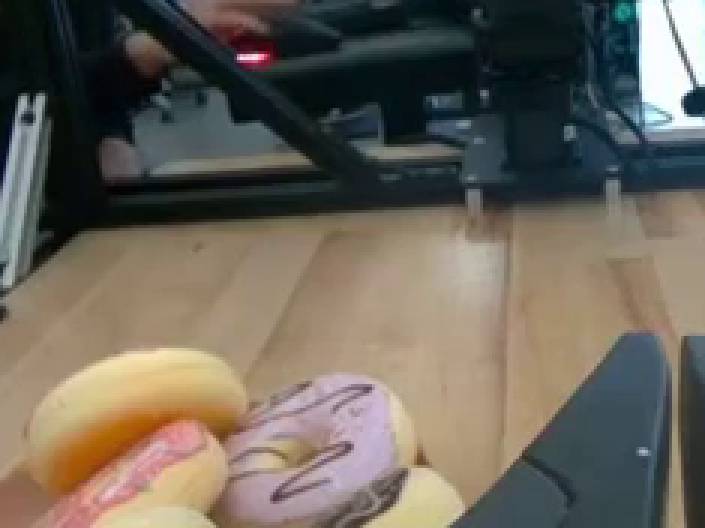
Q: distance from camera to the surface at [577, 487]?
A: 2.7 inches
Q: Range to the surface at [502, 34]?
A: 27.3 inches
Q: Distance of the surface at [511, 307] from the lens?
A: 22.6 inches
